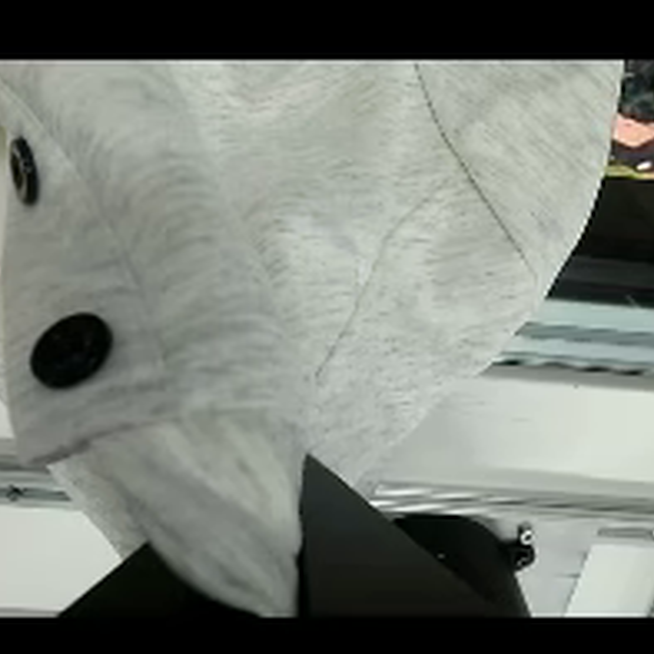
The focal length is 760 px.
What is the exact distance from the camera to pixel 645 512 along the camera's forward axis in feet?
1.661

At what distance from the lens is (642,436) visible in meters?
0.479

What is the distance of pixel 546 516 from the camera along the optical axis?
0.500m

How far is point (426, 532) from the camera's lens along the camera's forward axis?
477 mm

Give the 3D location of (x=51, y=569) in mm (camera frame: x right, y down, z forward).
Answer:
(-188, 166, 501)

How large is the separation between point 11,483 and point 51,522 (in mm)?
40

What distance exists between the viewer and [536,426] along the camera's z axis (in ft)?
1.539

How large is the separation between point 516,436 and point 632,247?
5.09 inches

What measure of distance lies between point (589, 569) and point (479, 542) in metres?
0.103

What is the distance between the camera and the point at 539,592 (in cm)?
53.4

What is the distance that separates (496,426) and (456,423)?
25 millimetres

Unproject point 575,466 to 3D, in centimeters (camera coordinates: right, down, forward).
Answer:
(15.6, 8.8, 48.6)

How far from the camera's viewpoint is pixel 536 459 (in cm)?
48.2

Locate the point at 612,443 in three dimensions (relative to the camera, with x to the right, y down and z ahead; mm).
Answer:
(176, 72, 480)

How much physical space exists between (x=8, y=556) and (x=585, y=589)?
0.402 meters

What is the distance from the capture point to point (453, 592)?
0.145 m

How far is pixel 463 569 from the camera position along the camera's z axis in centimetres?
46.2

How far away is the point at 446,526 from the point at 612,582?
14.7 cm
